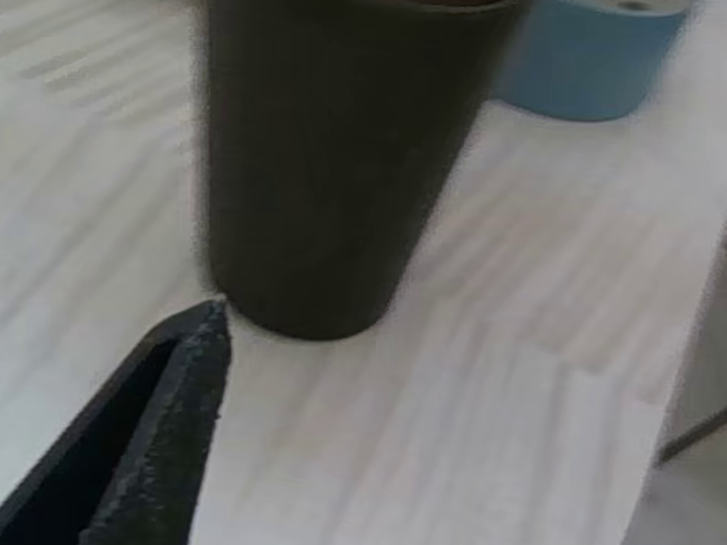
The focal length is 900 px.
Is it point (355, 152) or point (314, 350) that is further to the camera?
point (314, 350)

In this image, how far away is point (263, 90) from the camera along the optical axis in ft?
0.691

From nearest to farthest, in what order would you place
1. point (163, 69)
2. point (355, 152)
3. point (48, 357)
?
point (355, 152) → point (48, 357) → point (163, 69)

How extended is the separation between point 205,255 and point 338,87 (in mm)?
93

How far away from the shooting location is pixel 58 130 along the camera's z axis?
323 mm

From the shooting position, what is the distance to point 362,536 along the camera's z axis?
23.6cm

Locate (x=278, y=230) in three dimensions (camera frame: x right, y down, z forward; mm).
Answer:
(-22, -11, 241)

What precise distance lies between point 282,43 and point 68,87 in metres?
0.166

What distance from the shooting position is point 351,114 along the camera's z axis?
20.7 cm

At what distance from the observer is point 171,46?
0.368 metres

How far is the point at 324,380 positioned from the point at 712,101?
271mm

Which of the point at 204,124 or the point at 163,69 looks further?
the point at 163,69

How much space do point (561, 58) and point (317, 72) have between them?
0.195 m

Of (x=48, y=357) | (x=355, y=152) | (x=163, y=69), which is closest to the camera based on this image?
(x=355, y=152)

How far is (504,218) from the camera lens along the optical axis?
1.110 ft

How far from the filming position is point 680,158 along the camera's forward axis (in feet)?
1.279

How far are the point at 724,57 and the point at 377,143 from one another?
0.327 meters

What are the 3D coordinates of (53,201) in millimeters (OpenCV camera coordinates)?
(-98, -22, 298)

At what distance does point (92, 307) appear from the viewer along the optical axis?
272 millimetres

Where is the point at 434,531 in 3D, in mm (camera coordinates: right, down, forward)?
(20, 71, 242)

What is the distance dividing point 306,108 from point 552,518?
0.133 m

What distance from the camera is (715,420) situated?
1.403 metres

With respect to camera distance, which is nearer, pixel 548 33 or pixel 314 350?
pixel 314 350
